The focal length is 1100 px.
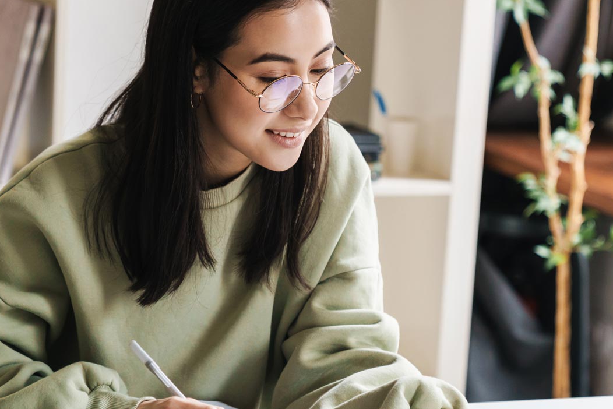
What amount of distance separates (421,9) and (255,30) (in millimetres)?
1332

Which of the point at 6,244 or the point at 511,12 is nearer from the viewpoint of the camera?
the point at 6,244

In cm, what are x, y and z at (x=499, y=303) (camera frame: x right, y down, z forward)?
(54, 28, 308)

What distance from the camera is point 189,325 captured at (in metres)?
1.45

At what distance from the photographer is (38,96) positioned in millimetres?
2318

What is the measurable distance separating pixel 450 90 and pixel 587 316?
0.98m

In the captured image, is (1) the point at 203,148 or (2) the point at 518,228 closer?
(1) the point at 203,148

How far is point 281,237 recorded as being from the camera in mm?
1445

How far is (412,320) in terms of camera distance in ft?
8.42

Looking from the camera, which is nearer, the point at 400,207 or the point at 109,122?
the point at 109,122

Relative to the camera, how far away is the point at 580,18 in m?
3.26

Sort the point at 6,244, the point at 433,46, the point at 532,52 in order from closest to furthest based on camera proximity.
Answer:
the point at 6,244 < the point at 433,46 < the point at 532,52

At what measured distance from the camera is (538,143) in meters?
3.31

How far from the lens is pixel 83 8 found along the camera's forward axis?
9.94 feet

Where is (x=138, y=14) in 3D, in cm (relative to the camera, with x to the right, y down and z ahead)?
(-47, -53, 309)

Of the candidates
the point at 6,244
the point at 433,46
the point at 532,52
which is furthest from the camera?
the point at 532,52

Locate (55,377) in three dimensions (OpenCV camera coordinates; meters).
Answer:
(-0.28, 0.19, 1.19)

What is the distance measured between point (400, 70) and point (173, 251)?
139 cm

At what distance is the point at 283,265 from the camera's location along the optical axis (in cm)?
147

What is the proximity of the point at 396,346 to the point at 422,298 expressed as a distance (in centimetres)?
113

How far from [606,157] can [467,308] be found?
2.94 ft

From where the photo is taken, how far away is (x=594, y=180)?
2.84 meters

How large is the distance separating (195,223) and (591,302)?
2.38m
